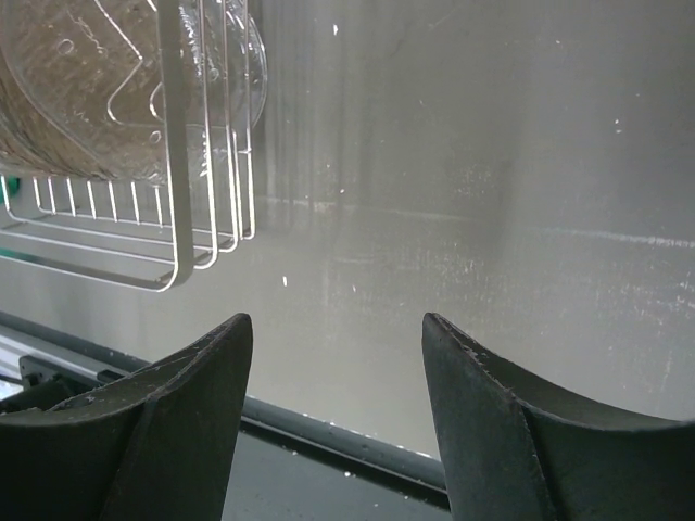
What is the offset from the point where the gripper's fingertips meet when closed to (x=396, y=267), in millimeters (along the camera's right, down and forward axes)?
(38, -18, 150)

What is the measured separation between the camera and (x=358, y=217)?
0.30 m

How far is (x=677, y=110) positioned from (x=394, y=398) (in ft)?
0.82

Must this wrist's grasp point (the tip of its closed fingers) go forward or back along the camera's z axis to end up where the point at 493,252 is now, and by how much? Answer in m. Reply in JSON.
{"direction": "forward", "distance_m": 0.118}

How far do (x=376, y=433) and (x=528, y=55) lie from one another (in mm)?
283

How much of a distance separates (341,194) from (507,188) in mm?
113

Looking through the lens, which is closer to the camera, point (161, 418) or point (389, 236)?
point (161, 418)

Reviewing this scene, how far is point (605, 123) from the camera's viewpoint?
0.743ft

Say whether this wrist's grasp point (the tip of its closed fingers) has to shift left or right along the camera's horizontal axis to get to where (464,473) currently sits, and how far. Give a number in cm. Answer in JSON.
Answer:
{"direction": "right", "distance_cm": 3.1}

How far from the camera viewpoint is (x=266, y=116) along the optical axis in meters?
0.32

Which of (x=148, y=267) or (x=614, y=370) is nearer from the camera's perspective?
(x=614, y=370)

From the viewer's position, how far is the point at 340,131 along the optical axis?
0.971ft

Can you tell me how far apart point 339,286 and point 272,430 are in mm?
169

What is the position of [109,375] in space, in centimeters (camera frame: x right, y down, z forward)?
(-27.2, 12.7, 48.2)

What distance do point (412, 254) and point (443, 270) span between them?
0.079 feet

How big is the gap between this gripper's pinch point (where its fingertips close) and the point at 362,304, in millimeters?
170

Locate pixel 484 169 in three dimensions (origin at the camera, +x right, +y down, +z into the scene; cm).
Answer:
(8.4, -5.8, 25.9)

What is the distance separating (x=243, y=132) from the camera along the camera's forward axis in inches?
13.09

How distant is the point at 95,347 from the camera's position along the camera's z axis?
49.4cm

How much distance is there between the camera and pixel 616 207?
0.763 feet

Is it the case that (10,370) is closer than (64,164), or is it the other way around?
(64,164)

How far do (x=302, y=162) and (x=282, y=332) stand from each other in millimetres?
142

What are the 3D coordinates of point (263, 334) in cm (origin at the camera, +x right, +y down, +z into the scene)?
(-7.3, 6.1, 36.9)

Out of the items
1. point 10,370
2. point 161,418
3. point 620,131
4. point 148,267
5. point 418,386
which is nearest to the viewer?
point 161,418

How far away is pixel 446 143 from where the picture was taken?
266mm

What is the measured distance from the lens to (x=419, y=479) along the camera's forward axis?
0.33m

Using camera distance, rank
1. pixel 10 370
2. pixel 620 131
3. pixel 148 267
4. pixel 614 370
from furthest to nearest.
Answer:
pixel 10 370 → pixel 148 267 → pixel 614 370 → pixel 620 131
